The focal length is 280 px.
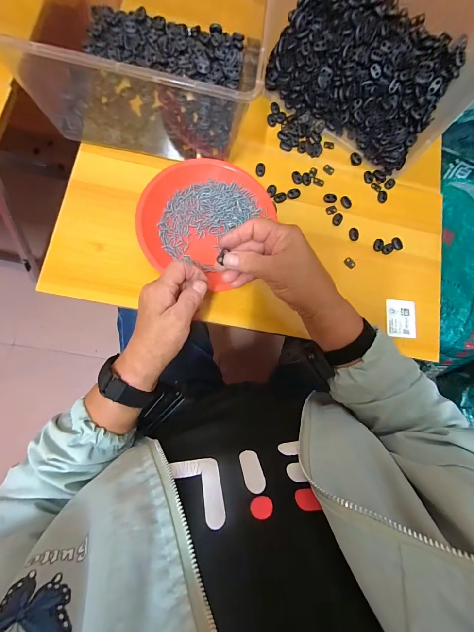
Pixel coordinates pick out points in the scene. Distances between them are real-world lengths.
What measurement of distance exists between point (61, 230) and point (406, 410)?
1.588 ft

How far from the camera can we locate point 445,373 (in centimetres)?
81.9

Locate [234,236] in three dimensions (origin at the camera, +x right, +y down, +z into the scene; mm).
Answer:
(-2, -83, 290)

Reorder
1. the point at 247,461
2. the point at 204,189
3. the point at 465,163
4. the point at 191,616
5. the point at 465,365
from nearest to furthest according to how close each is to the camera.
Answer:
the point at 191,616 < the point at 247,461 < the point at 204,189 < the point at 465,163 < the point at 465,365

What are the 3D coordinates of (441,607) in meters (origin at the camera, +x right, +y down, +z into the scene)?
(0.095, 0.135, 0.128)

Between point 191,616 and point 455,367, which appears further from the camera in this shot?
point 455,367

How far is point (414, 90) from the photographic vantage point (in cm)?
42.8

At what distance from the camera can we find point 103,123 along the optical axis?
400 mm

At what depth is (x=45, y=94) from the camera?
354 millimetres

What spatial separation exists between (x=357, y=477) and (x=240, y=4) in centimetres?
71.9

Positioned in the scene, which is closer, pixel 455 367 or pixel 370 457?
pixel 370 457

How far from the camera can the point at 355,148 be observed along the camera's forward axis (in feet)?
1.527

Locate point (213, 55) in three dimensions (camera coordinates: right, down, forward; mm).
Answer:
(-38, -427, 451)

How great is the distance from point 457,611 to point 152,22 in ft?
2.397

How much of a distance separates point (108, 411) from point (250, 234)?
23.9 cm

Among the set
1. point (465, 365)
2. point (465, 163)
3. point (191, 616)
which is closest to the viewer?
point (191, 616)

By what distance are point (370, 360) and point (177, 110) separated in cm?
46.0

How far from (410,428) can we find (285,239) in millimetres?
237

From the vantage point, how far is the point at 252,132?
0.456 m

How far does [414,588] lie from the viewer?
0.135 m

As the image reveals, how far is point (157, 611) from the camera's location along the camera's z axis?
0.149m

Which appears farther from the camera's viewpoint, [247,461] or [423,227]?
[423,227]

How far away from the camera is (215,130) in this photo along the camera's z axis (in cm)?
43.9
